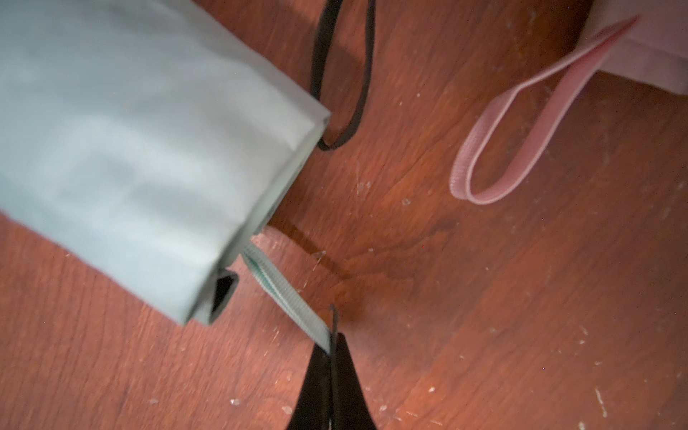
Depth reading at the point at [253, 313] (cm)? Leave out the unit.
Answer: 10.5
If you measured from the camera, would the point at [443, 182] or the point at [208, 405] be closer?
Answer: point at [443, 182]
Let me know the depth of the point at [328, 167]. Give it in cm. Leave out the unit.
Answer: 9.0
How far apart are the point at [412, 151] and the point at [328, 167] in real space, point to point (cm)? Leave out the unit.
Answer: 3.2
